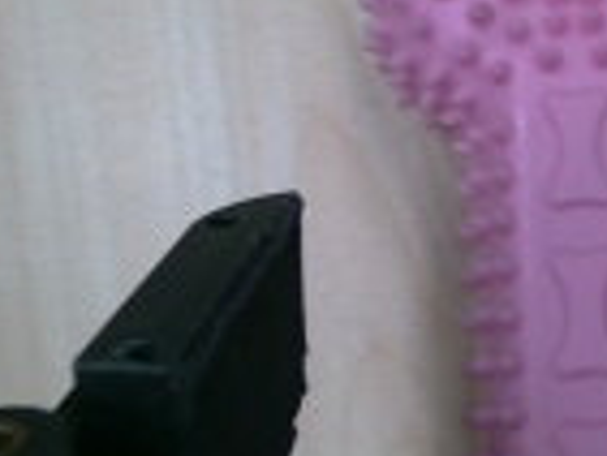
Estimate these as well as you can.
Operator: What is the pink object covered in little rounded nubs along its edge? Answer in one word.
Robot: Toy
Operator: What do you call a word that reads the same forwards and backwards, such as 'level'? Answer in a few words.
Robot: A palindrome
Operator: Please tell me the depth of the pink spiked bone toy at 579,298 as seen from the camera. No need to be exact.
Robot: Looks like 0.11 m.
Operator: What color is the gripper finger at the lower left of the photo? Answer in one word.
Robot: Black
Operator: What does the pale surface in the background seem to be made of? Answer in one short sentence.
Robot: It seems to be made of light wood or a wood-look material.
